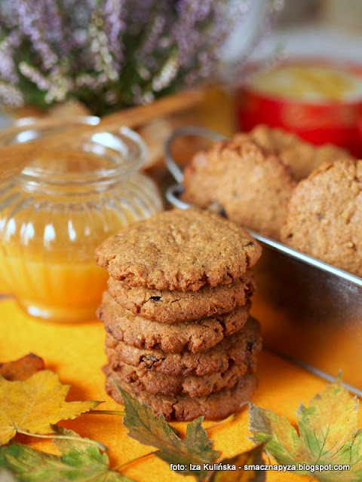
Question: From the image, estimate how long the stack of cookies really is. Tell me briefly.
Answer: The overall length of the stack of cookies works out to 8.9 centimeters.

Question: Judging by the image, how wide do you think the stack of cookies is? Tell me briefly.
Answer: The true width of the stack of cookies is 6.3 centimeters.

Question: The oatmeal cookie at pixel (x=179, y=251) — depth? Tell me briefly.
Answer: From the lens, the oatmeal cookie at pixel (x=179, y=251) is about 38.5 centimeters away.

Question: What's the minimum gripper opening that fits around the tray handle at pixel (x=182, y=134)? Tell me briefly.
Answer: The width of the tray handle at pixel (x=182, y=134) is 4.3 centimeters.

